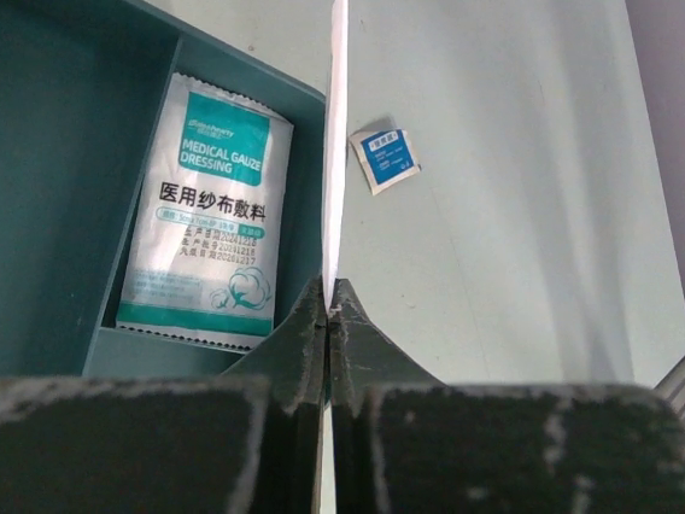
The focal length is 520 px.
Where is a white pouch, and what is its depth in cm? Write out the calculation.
Location: (198, 290)
Edge pixels: (191, 338), (239, 96)
Size in the image = sqrt((239 - 191)^2 + (338 - 96)^2) = 247 px
Physical size: about 9.9 cm
Distance = focal length * physical size / size in the image = 520 * 9.9 / 247 = 20.8 cm
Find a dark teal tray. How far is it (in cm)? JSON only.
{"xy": [6, 64], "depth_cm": 17.0}
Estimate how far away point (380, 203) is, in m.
0.40
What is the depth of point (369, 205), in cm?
39.3
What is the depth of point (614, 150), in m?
0.63
